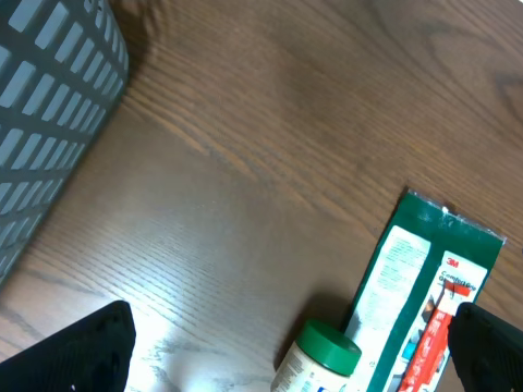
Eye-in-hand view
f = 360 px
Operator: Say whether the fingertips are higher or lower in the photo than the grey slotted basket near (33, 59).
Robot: Lower.
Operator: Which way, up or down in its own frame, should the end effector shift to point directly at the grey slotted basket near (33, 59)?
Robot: Up.
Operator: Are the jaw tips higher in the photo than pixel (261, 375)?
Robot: Yes.
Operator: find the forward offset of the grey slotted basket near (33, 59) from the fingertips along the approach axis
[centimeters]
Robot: 12.9 centimeters.
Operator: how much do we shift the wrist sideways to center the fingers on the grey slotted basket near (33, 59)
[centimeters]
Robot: Left 13.6 centimeters.
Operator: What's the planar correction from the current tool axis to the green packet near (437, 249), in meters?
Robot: Right 0.173 meters, then down 0.164 meters.
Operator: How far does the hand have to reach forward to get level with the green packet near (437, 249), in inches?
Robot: 10.7 inches.
